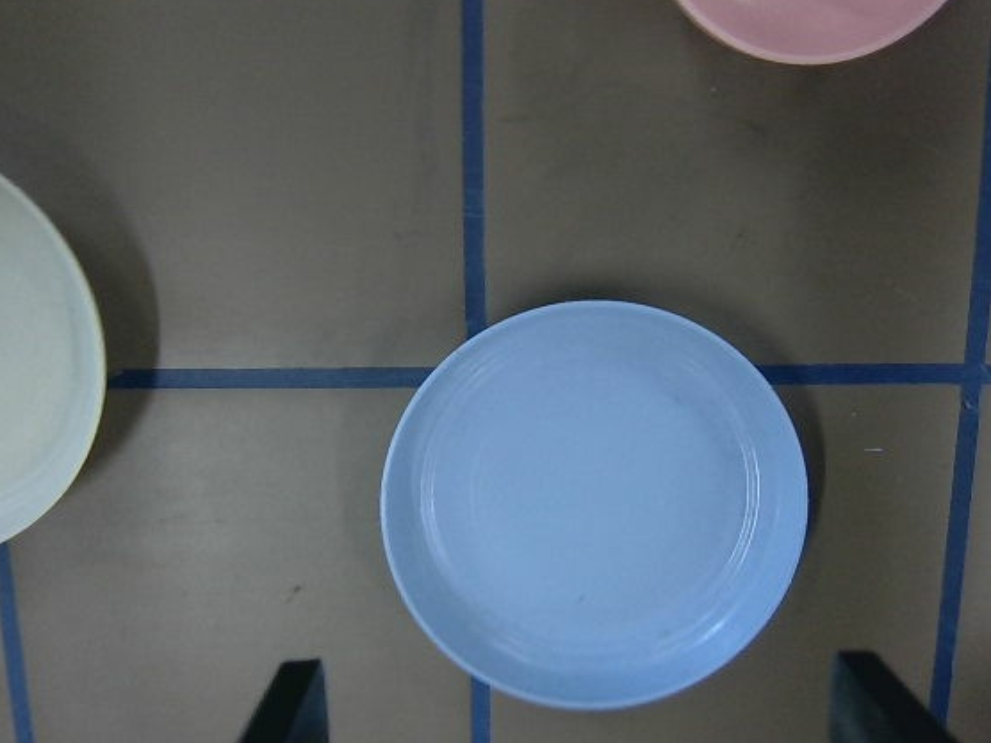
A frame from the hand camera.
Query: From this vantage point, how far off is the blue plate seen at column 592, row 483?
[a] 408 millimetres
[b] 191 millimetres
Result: a
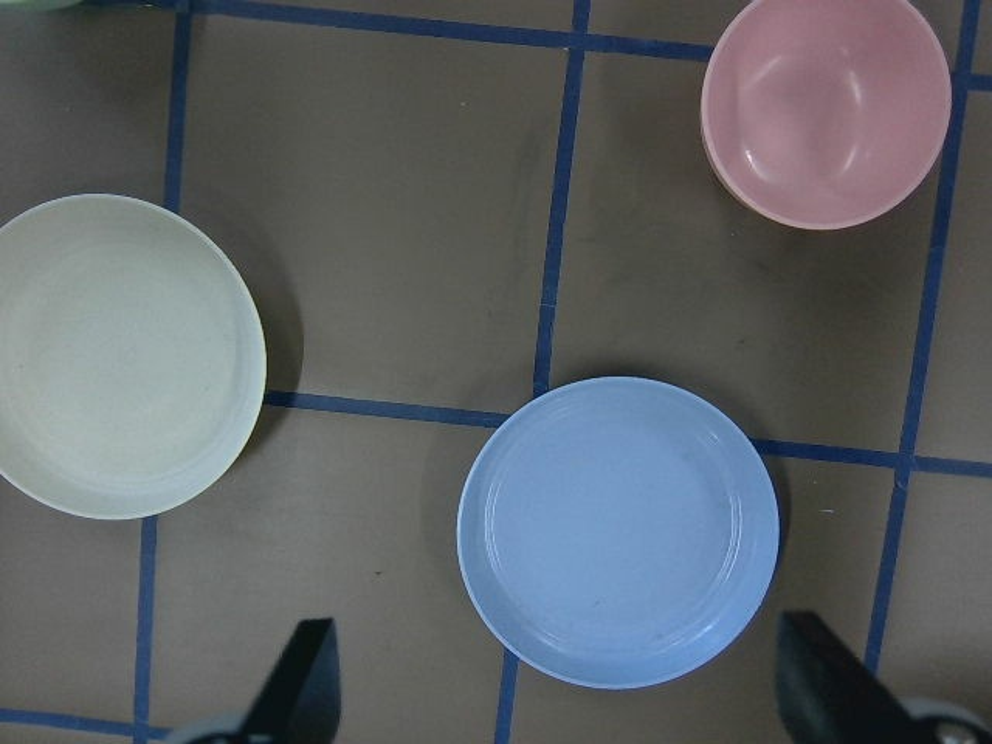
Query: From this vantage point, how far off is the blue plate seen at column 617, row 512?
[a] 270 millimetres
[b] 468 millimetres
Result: b
